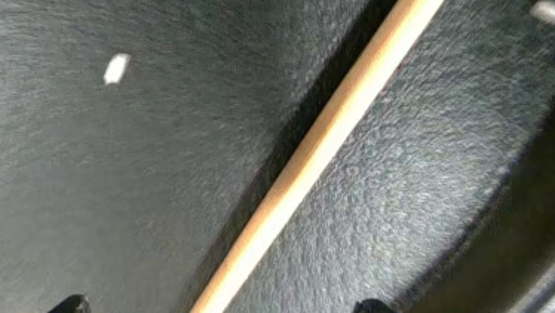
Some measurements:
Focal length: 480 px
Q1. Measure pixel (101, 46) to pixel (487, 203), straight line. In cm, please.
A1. 10.0 cm.

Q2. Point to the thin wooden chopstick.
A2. (347, 116)

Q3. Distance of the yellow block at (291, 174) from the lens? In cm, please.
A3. Not found.

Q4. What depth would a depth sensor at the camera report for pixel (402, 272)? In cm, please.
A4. 13.9 cm.

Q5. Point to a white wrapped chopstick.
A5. No white wrapped chopstick in view.

